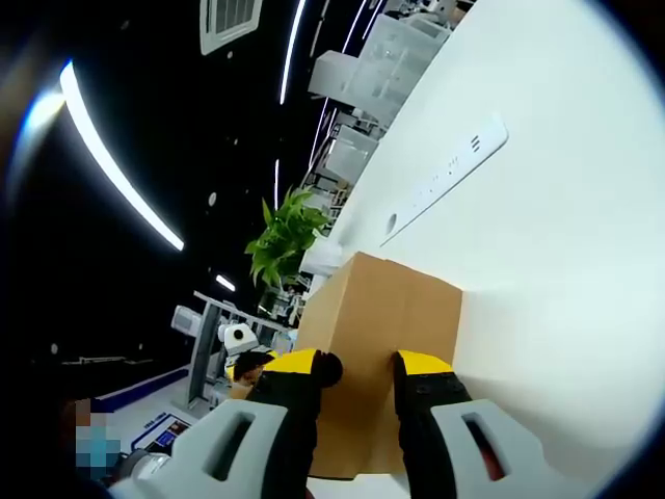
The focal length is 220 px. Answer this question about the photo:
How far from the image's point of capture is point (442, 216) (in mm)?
222

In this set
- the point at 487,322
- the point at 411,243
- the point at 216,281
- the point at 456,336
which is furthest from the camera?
the point at 216,281

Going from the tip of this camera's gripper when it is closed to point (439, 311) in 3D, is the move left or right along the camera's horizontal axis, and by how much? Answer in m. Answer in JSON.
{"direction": "right", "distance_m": 0.052}

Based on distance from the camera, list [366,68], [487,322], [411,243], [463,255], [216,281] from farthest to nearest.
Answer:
[216,281] > [366,68] > [411,243] > [463,255] > [487,322]

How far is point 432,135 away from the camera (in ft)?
1.013

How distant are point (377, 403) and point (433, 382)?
0.049 meters

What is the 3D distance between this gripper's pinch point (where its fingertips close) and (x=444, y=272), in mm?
104

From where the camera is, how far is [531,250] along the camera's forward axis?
0.099m

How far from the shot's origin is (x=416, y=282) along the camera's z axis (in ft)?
0.459

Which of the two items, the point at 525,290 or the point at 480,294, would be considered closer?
the point at 525,290

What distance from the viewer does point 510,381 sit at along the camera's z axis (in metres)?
0.080

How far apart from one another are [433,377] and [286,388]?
0.062 meters

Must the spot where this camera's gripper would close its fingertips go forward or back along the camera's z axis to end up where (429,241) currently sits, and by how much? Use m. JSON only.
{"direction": "forward", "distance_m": 0.105}

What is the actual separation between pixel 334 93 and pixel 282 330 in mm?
5003

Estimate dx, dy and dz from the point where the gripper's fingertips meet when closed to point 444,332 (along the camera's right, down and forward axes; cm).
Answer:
(5.7, 0.0, 1.0)

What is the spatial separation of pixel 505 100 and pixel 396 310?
0.761ft

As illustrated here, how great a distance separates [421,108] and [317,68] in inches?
208.52

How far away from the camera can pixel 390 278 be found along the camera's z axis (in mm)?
135

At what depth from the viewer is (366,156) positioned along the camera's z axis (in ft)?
5.321

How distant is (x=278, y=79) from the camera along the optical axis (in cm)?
295.7

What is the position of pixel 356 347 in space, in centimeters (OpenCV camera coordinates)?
(0.5, 5.2, 11.4)

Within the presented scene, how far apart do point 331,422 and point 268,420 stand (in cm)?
6.3

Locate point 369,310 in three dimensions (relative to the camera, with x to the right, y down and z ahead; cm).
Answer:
(1.3, 3.3, 12.5)

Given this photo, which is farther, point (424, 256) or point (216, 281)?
point (216, 281)

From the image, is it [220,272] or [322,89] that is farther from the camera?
[322,89]

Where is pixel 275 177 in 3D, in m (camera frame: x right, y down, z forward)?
(-1.680, -1.789, 4.695)

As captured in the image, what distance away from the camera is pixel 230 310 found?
202.5 centimetres
